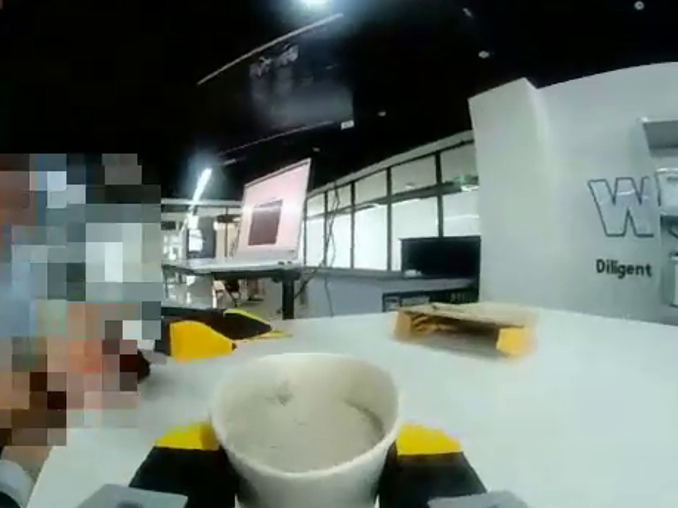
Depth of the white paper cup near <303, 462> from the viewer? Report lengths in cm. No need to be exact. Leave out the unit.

9

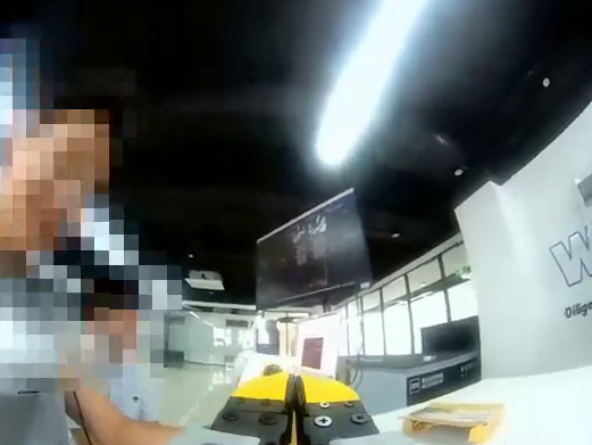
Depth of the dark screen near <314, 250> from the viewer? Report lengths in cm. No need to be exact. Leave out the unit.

88

